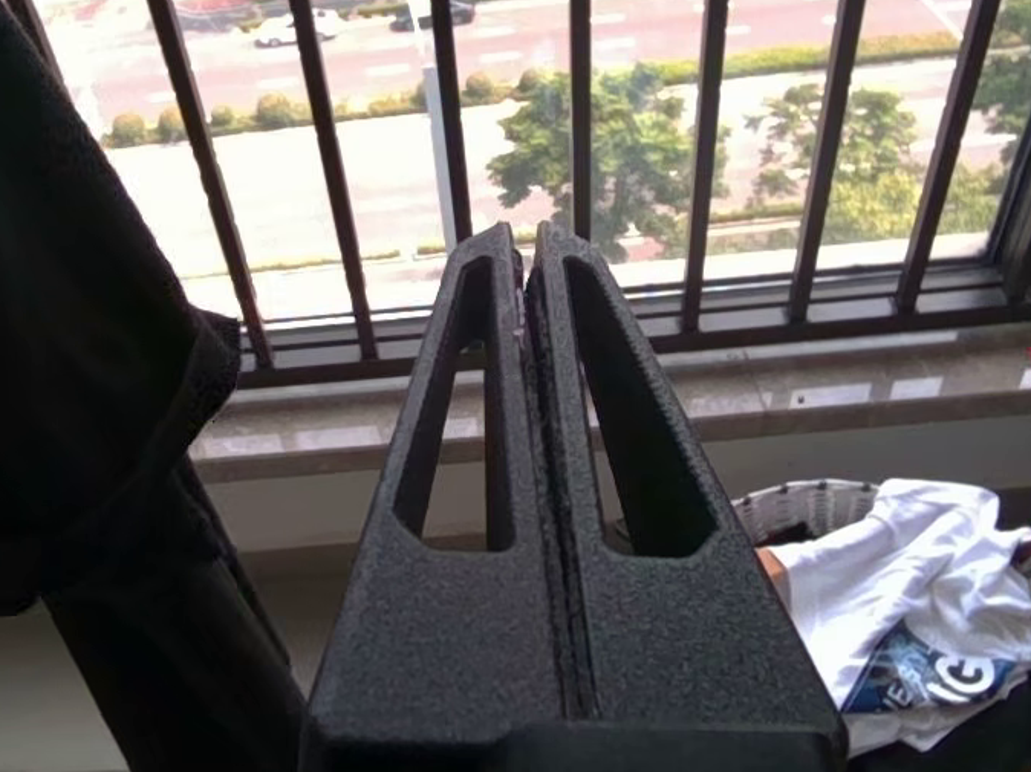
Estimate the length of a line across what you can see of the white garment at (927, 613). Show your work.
Physical size: about 21.4 cm
Endpoints: (876, 492), (971, 714)
Size in the image = sqrt((971 - 876)^2 + (714 - 492)^2) = 241 px
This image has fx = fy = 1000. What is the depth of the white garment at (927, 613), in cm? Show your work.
Depth = focal length * physical size / size in the image = 1000 * 21.4 / 241 = 88.8 cm
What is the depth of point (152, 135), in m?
1.08
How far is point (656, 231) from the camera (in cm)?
116.2
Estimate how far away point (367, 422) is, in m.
1.23
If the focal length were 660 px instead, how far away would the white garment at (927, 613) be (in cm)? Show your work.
Depth = focal length * physical size / size in the image = 660 * 21.4 / 241 = 58.6 cm
